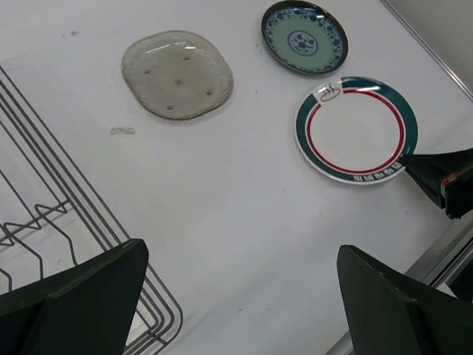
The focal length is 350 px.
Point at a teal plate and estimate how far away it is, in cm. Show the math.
Position in the image: (303, 36)
Edges: (262, 16), (345, 58)
Span in the image = sqrt((345 - 262)**2 + (58 - 16)**2) = 93 px
Actual span ~ 15.2 cm
Distance = focal length * actual span / span in the image = 350 * 15.2 / 93 = 57.2 cm
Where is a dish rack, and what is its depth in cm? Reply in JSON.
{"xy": [40, 220], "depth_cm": 40.4}
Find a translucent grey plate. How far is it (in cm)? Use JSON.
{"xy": [177, 75], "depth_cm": 50.8}
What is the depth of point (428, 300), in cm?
8.4
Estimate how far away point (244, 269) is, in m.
0.44
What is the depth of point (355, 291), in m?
0.12
